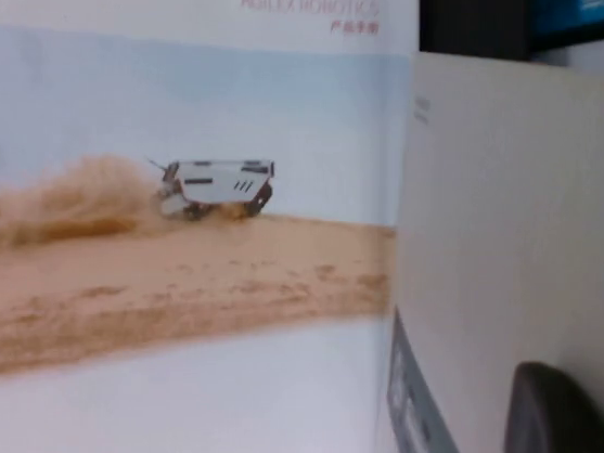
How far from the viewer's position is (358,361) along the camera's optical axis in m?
0.311

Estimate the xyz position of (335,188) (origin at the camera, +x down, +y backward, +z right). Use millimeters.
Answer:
(-18, -304, 16)

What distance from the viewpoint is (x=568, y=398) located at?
0.099 m

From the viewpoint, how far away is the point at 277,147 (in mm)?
290

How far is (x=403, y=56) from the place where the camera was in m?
0.320

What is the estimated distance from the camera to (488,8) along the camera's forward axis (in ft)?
0.951

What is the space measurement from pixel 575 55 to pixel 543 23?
0.021 metres

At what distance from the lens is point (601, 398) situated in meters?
0.098

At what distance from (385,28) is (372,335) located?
0.148 metres

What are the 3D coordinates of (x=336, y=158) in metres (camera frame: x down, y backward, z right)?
(-0.032, -0.304, 0.016)

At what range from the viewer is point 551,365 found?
113 millimetres

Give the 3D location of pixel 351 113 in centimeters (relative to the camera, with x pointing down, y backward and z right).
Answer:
(-5.3, -30.8, 2.3)

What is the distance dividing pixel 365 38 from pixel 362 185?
0.070 m

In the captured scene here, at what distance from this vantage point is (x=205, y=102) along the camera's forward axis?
0.911 ft

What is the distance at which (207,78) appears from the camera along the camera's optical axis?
0.278 metres
